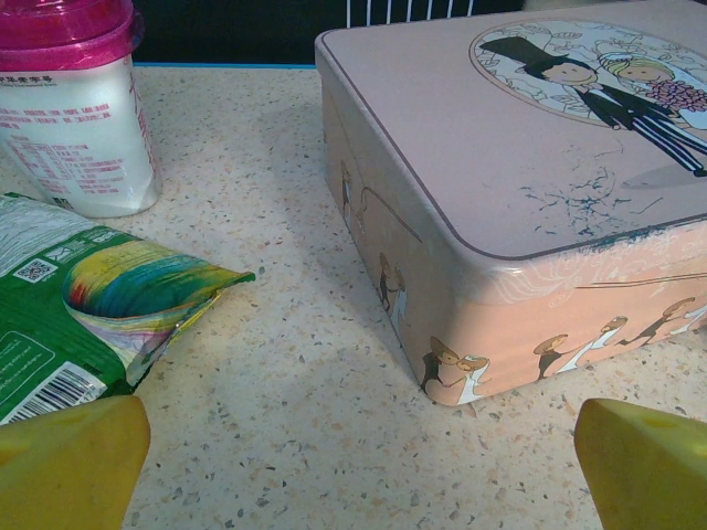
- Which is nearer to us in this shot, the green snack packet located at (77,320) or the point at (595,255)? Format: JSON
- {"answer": "point at (595,255)"}
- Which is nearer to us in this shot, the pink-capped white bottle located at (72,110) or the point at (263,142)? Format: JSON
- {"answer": "pink-capped white bottle located at (72,110)"}
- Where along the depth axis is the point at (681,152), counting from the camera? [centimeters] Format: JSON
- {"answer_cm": 14.9}
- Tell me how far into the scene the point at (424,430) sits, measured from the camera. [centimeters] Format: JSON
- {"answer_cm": 16.8}
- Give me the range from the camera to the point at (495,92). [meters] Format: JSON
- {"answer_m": 0.177}
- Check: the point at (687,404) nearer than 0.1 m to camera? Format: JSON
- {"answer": false}
